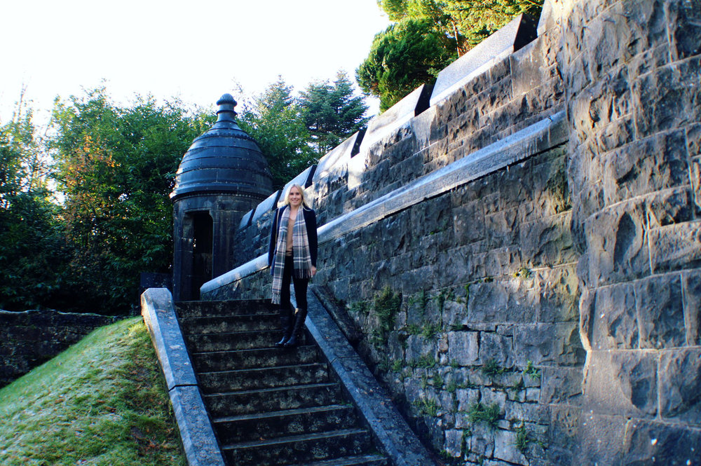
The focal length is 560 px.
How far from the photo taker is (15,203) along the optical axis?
531 inches

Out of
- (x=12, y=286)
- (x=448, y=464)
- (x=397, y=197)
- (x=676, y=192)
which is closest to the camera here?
(x=676, y=192)

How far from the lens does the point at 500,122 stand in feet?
14.8

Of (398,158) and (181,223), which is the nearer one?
(398,158)

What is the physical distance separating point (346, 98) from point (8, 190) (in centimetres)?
2453

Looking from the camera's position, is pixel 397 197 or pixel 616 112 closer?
pixel 616 112

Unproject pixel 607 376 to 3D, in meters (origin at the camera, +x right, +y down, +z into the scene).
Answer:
(1.25, 0.70, 2.76)

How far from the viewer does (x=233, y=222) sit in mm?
12000

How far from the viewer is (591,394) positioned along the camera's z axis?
2.83 metres

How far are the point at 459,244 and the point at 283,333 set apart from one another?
7.45 ft

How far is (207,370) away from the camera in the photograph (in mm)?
5227

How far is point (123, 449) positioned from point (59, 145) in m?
24.1

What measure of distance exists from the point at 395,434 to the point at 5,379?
5.96 m

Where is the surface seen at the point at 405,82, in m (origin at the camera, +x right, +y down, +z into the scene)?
(1.90, -5.20, 19.48)

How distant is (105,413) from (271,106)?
37.2m

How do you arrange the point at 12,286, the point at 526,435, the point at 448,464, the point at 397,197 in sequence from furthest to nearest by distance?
the point at 12,286
the point at 397,197
the point at 448,464
the point at 526,435

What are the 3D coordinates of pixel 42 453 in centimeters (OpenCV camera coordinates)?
(-219, 157, 401)

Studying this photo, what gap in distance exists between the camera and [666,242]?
2.62m

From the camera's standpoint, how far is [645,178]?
276 cm

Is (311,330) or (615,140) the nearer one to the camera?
(615,140)

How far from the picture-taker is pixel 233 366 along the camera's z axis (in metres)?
5.37

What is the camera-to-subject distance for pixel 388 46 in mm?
19188

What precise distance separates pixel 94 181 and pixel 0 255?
4.13 metres
